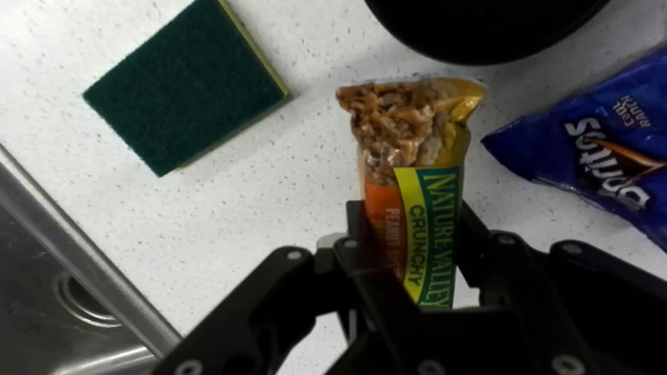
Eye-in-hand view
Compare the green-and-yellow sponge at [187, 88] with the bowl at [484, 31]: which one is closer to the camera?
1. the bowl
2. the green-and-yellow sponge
1

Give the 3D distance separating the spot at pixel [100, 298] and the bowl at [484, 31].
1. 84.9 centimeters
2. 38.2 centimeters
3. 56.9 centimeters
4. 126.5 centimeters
2

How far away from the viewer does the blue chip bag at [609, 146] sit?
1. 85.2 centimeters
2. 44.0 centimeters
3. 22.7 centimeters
3

